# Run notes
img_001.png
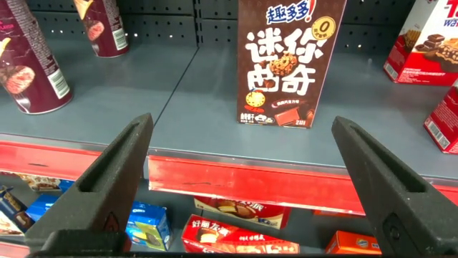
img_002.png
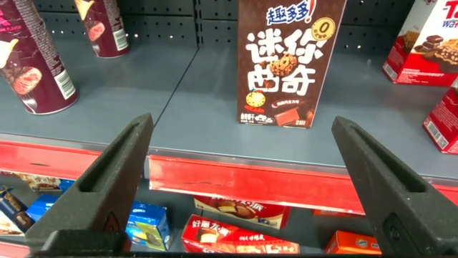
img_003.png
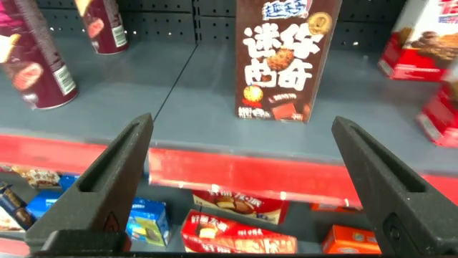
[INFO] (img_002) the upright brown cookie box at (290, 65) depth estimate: 22 cm
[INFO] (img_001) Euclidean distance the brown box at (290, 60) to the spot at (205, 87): 15 cm
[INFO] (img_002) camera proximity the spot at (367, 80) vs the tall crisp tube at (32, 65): the tall crisp tube at (32, 65)
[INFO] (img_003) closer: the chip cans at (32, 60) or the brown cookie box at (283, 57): the brown cookie box
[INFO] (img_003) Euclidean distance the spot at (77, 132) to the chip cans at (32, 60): 9 cm
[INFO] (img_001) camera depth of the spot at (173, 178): 25 cm
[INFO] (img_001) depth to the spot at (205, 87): 34 cm
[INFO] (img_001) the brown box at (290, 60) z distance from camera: 22 cm
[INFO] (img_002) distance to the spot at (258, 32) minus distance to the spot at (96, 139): -6 cm
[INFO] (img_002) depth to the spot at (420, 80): 33 cm
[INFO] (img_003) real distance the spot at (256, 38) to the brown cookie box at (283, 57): 3 cm
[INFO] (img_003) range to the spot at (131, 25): 46 cm
